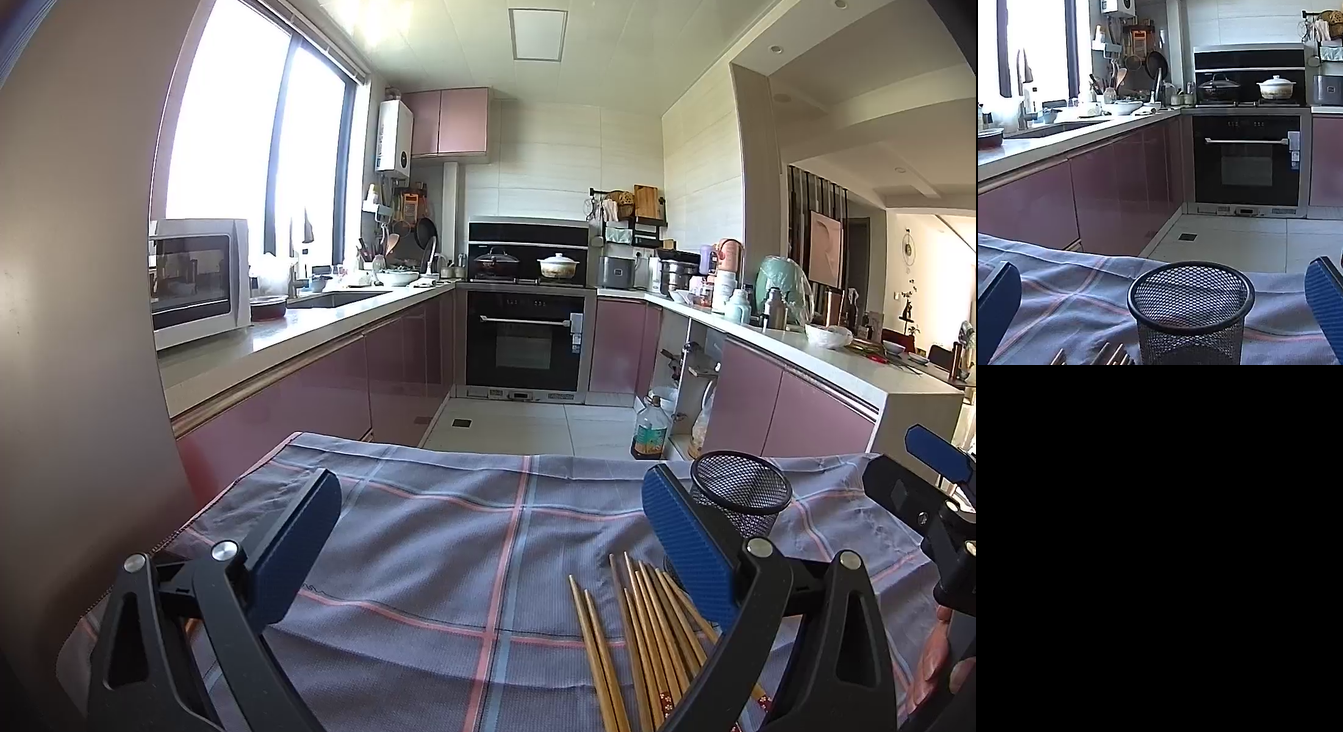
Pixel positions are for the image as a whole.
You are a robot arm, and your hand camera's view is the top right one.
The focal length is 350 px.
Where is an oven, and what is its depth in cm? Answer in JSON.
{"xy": [1247, 161], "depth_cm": 240.9}
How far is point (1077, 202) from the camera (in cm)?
124.3
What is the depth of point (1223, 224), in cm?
241.3
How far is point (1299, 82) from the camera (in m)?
2.534
